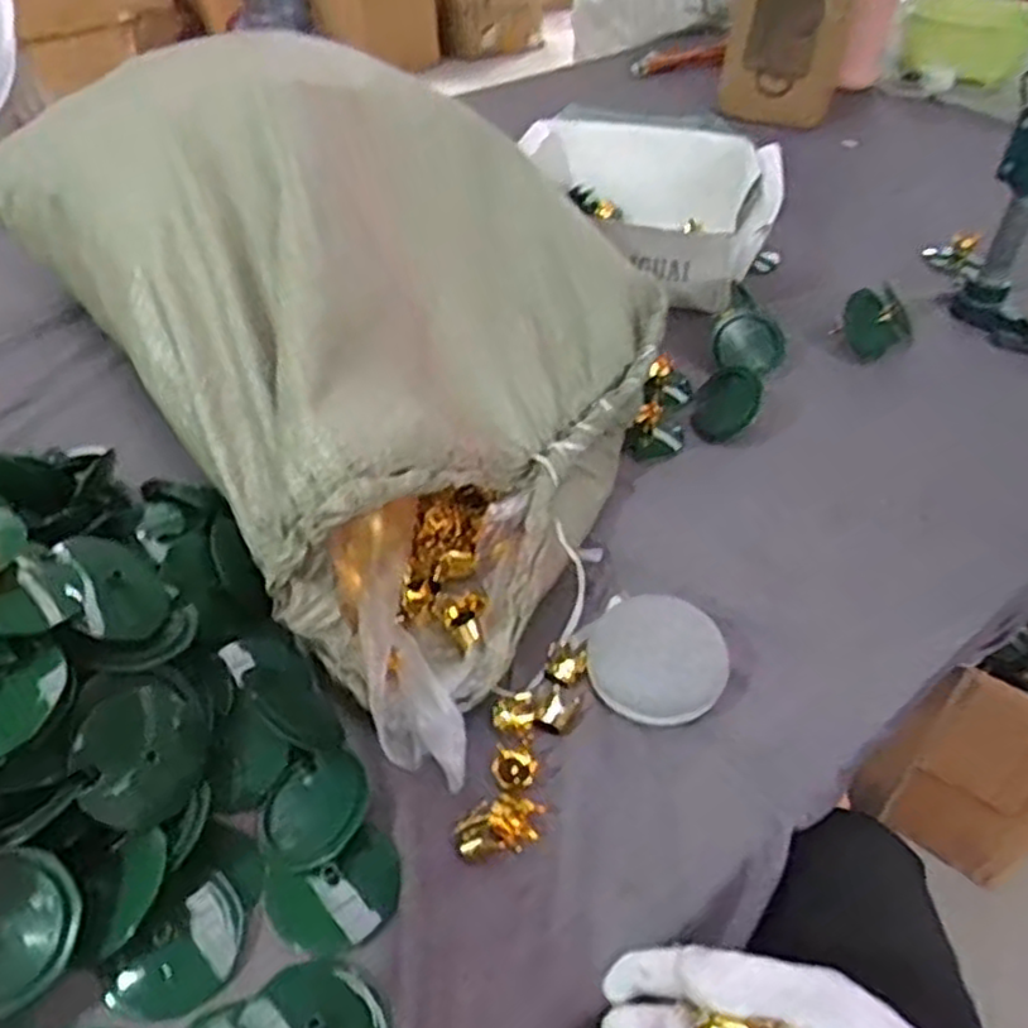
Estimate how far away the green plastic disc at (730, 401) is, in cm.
79.3
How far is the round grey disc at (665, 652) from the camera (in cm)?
58.1
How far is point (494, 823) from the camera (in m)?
0.498
